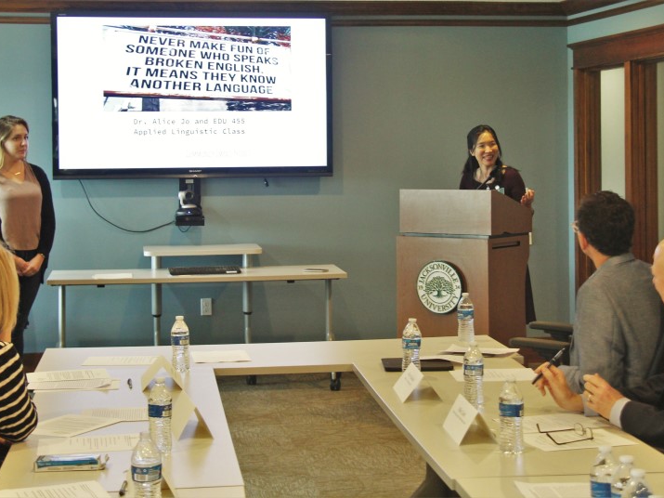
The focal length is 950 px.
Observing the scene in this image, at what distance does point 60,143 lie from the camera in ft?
20.3

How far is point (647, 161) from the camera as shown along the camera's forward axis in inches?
243

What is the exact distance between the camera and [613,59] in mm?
6307

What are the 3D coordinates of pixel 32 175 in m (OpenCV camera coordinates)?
(-1.76, -0.43, 5.60)

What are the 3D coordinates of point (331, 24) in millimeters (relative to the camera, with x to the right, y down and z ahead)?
(-6, -1517, 6449)

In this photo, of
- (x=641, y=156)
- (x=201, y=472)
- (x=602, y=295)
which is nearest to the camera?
(x=201, y=472)

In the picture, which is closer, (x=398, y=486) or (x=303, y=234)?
(x=398, y=486)

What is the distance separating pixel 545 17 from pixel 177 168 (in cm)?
281

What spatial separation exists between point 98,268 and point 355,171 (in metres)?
1.88

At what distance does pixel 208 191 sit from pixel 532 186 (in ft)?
7.61

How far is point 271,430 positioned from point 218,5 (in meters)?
2.96

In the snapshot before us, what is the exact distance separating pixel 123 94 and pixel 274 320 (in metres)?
1.85

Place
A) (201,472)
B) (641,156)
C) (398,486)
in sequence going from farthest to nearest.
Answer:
(641,156) > (398,486) > (201,472)

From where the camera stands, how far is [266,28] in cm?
642

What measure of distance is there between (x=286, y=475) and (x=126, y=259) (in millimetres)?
2621

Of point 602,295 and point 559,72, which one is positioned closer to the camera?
point 602,295

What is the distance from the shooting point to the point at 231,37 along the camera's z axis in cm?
642

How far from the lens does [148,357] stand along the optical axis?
11.8 feet

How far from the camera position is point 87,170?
624 centimetres

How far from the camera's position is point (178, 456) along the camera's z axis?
231cm

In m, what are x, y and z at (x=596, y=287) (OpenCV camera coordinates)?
(0.80, 0.12, 2.89)

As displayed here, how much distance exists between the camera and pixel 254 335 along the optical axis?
669 cm
